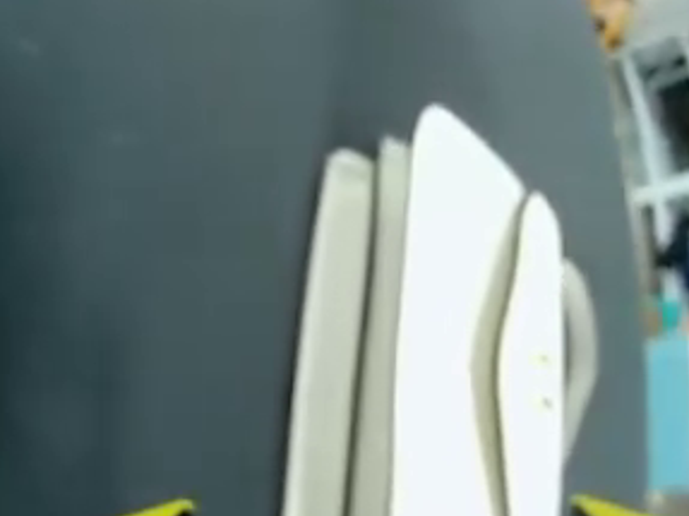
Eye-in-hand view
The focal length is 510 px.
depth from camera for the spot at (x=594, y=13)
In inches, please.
113.1 inches or so.
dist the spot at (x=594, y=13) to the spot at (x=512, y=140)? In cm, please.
approx 333.7 centimetres
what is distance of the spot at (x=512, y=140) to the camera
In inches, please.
About 14.4 inches.
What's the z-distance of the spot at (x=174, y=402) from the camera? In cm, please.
It's roughly 17.3 centimetres from the lens.
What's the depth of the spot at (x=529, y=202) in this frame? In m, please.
That's 0.244 metres.
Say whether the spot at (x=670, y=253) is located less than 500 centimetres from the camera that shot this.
Yep
